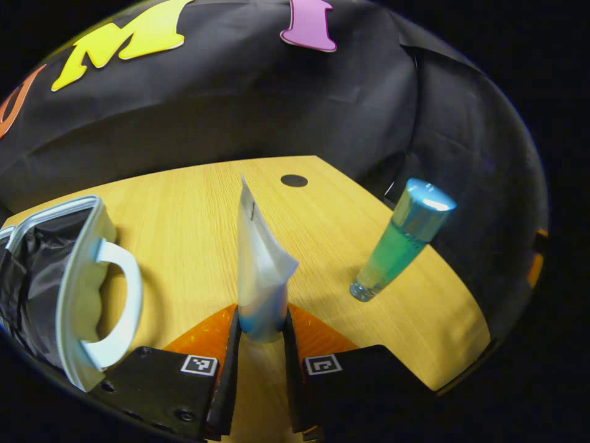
What's the depth to the blue cap near (x=423, y=209)? Tell me briefly. Answer: Its depth is about 102mm.
Of the spot at pixel (x=152, y=155) and the spot at pixel (x=257, y=323), which has the smaller depth? Tell me briefly. Answer: That would be the spot at pixel (x=257, y=323).
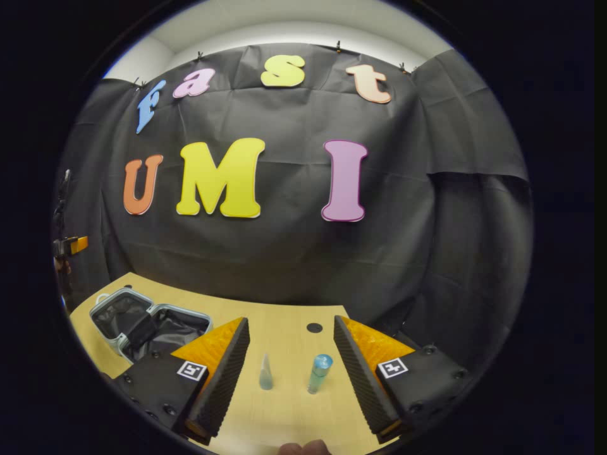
What's the depth to the bench near (x=291, y=328)? Tell me briefly. Answer: Its depth is about 598mm.
Of the spot at pixel (x=276, y=344) and the spot at pixel (x=278, y=395), which has the smaller depth? Tell me briefly. Answer: That would be the spot at pixel (x=278, y=395).
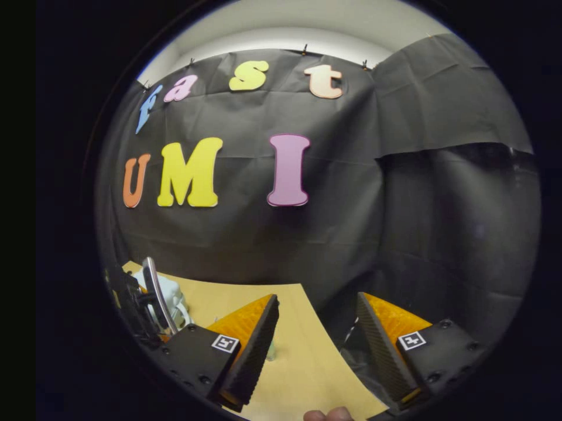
What's the depth to the spot at pixel (x=327, y=259)? Tell me briefly. Answer: Its depth is about 769mm.
